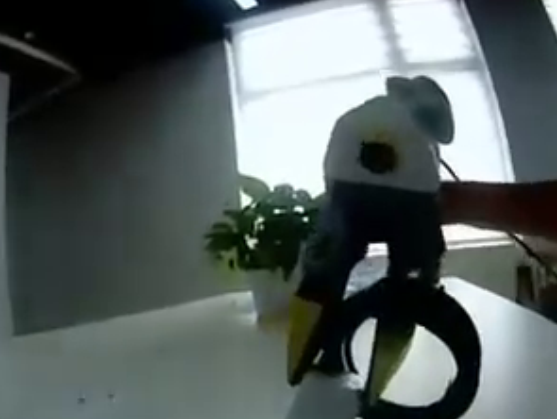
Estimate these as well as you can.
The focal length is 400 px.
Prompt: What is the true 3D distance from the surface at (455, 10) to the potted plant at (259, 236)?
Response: 2.269 m

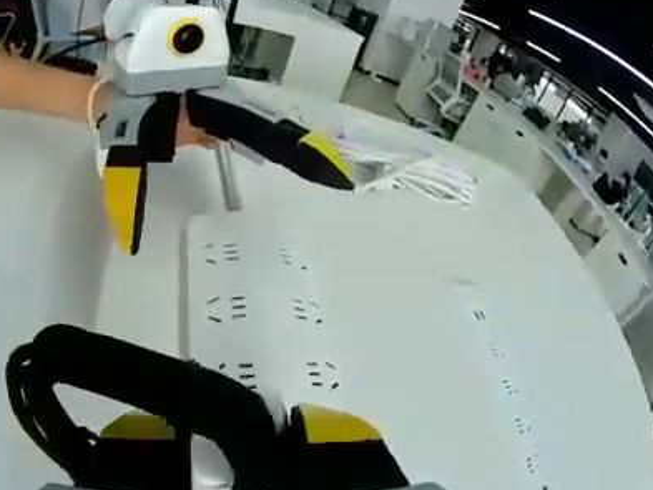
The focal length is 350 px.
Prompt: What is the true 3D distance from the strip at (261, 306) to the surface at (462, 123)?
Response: 3.020 m

